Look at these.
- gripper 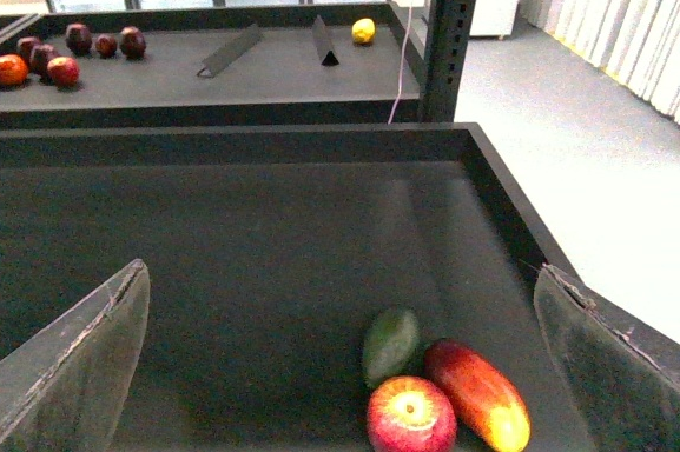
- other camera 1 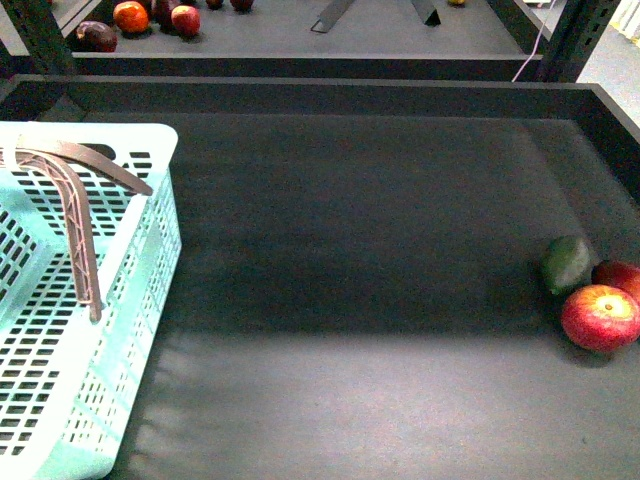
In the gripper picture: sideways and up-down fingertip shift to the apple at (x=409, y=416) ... Right 9 cm; down 32 cm
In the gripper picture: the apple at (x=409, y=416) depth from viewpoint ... 41 cm
